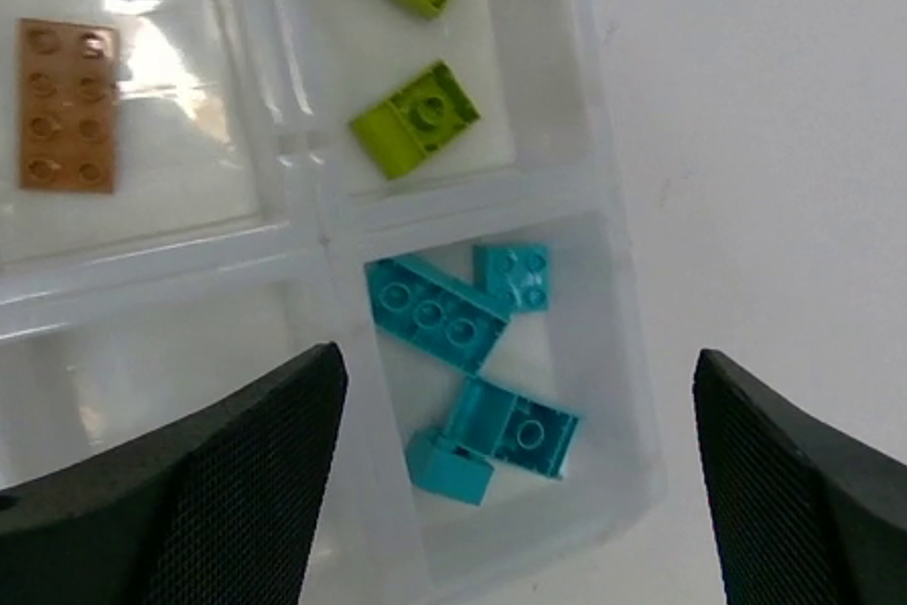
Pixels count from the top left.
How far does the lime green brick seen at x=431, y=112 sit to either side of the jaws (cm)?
left by 4.9 centimetres

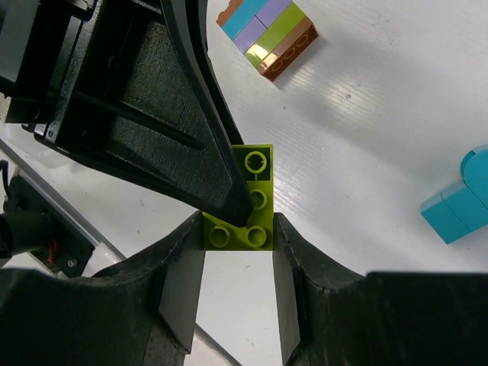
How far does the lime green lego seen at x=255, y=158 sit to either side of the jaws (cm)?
right by 0.8 centimetres

